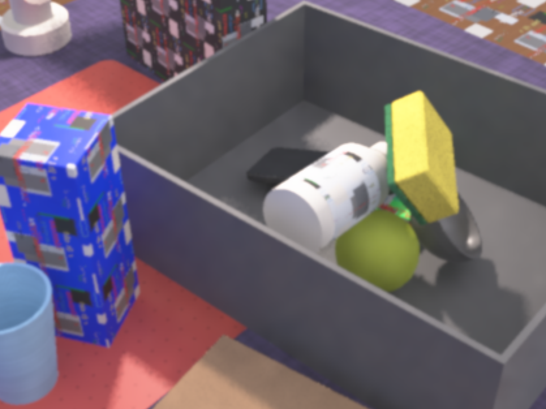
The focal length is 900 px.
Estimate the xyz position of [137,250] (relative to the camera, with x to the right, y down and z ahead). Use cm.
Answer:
(-12.3, 4.2, 80.6)

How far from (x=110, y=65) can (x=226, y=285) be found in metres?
0.440

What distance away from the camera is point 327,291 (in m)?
0.645

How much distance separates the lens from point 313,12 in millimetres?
928

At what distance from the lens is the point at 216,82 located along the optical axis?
870 millimetres

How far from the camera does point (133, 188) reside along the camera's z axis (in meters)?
0.754

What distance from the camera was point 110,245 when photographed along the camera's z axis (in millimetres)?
697

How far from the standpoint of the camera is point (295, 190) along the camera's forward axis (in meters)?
0.677

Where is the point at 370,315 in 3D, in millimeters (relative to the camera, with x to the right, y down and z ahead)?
(68, 78, 626)

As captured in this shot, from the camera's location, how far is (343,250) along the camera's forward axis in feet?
2.438

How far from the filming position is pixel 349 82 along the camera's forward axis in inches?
37.19

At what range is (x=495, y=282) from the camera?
0.781 meters

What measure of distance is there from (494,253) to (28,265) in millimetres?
407

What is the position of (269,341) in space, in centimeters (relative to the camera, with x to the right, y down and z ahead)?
(-0.3, 11.3, 73.5)
